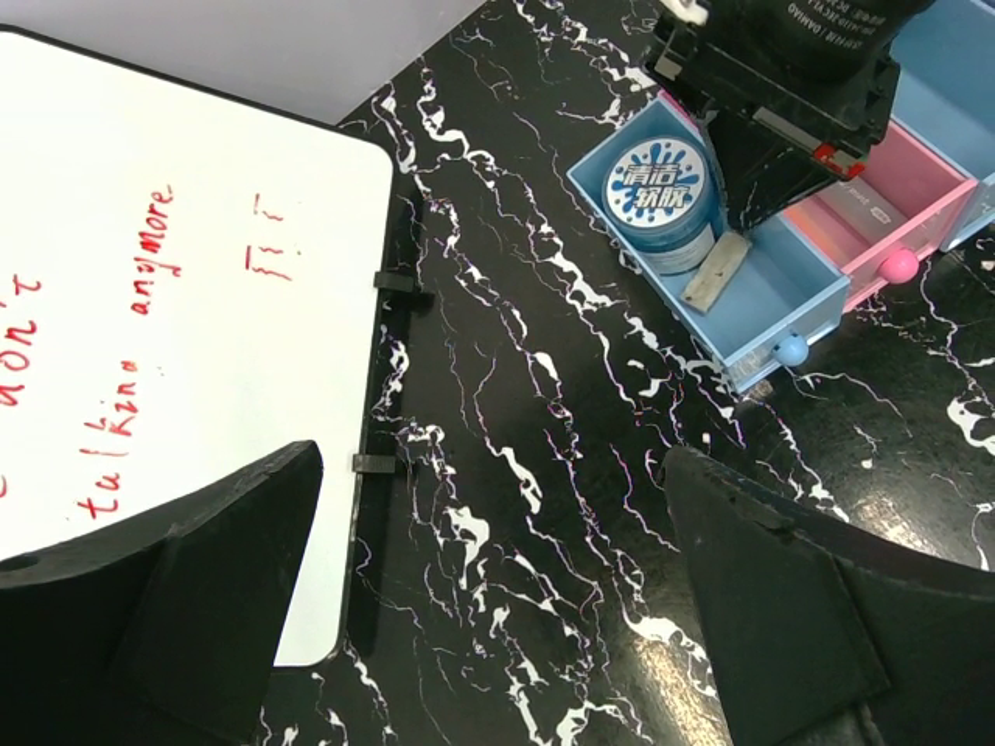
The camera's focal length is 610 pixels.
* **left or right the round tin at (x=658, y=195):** Right
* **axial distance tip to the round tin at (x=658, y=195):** 9.3 in
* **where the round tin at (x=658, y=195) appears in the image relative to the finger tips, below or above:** Above
